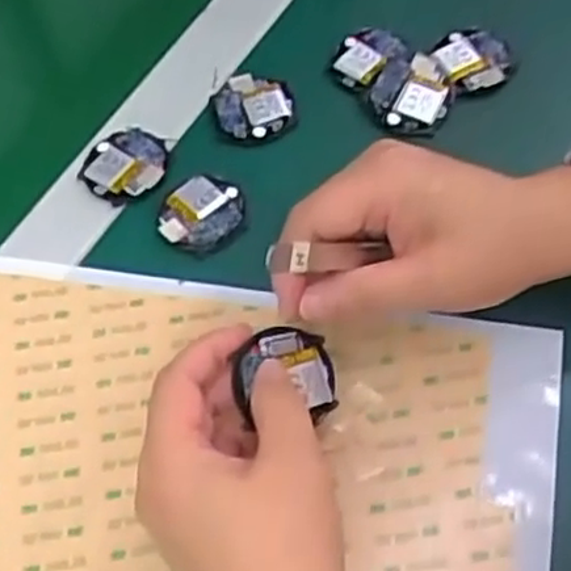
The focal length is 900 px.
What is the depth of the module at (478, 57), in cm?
47.3
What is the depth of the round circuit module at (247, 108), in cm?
47.0
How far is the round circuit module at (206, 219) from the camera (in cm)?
43.9
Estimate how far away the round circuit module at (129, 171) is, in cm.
45.8
